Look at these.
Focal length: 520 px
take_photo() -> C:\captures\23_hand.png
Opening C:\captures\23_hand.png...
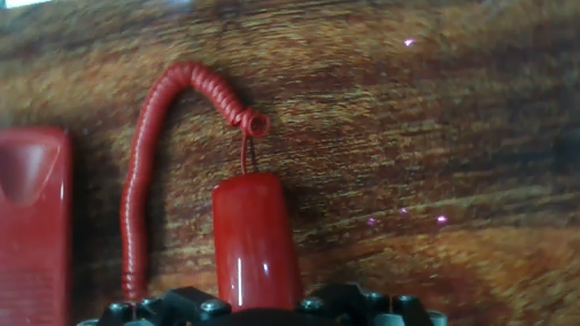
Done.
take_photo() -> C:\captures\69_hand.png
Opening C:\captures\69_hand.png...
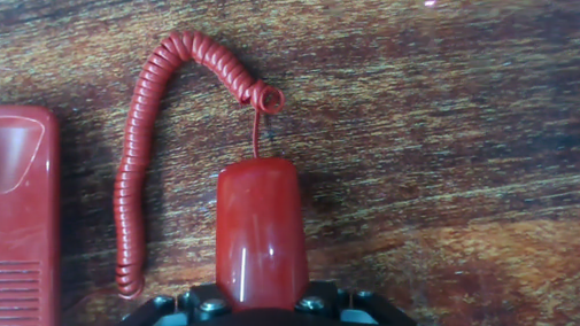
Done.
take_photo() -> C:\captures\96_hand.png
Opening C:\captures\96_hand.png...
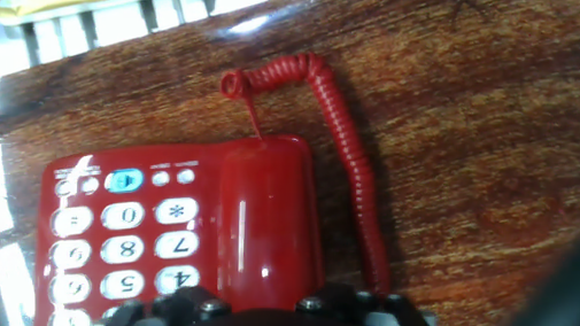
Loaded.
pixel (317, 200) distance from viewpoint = 31.3 cm
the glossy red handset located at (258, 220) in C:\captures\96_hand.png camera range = 27.0 cm
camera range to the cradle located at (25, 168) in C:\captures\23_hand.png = 30.4 cm
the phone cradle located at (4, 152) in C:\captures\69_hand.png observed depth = 27.4 cm
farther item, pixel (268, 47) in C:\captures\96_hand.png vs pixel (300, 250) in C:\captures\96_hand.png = Pixel (268, 47) in C:\captures\96_hand.png
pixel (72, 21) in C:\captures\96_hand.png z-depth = 32.5 cm
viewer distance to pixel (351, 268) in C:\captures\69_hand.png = 31.5 cm
